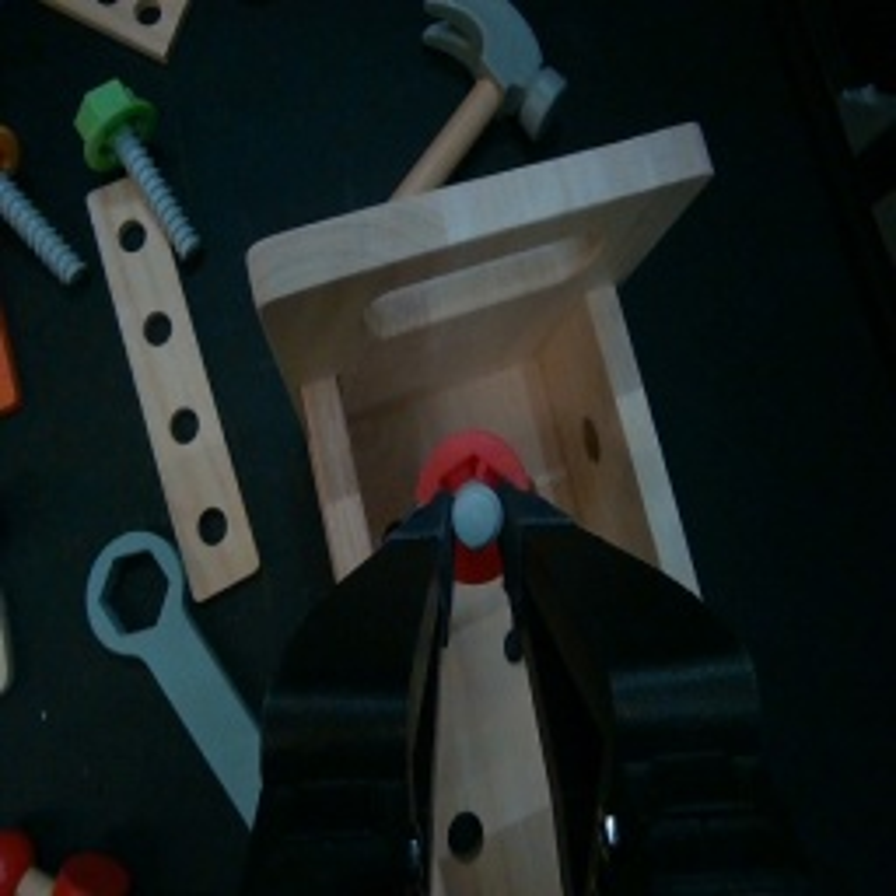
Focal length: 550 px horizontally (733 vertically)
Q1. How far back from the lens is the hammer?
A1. About 10.2in from the camera.

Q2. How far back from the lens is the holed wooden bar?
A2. About 9.6in from the camera.

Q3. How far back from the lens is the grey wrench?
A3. About 9.1in from the camera.

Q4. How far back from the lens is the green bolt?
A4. About 9.5in from the camera.

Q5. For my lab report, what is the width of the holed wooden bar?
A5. Probably around 1.2in.

